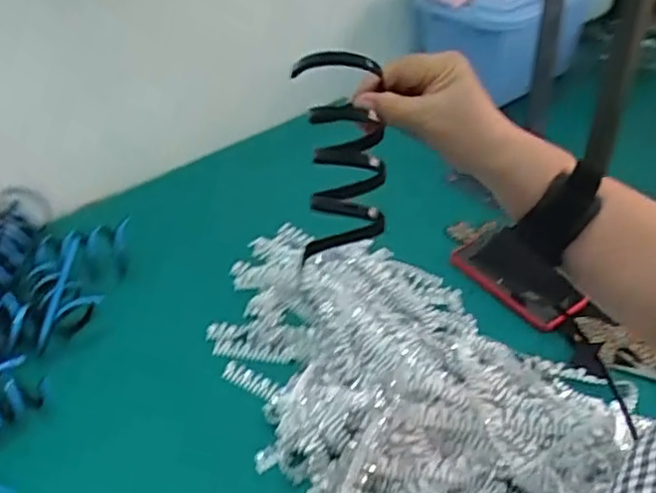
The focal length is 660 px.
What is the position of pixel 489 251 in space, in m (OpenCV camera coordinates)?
(0.114, 0.004, 0.463)

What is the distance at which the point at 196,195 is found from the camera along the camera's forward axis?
91.9 cm

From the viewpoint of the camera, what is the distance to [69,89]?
3.168 ft

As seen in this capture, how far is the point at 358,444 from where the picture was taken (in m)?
0.608

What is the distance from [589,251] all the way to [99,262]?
0.614m

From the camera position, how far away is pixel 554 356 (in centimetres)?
71.8

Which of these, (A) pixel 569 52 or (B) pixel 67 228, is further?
(A) pixel 569 52

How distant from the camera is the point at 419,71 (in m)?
0.447

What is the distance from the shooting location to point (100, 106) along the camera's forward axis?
0.943 metres

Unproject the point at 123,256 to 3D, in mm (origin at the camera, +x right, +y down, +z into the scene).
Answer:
(-261, 13, 840)

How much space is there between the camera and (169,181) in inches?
35.80

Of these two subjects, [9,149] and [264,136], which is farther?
[9,149]

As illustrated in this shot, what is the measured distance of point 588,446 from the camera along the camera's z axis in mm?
594

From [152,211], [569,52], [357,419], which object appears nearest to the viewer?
[357,419]

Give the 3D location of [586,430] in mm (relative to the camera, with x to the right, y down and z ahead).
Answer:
(239, 170, 605)

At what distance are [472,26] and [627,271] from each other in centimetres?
71.1

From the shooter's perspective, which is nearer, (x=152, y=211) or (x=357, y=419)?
(x=357, y=419)

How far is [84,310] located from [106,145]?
0.332m

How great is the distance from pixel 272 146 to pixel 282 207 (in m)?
0.128

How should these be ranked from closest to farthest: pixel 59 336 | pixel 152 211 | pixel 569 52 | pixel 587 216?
1. pixel 587 216
2. pixel 59 336
3. pixel 152 211
4. pixel 569 52

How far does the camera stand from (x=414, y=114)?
45.1 cm

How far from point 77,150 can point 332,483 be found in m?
0.714

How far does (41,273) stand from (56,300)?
74 mm
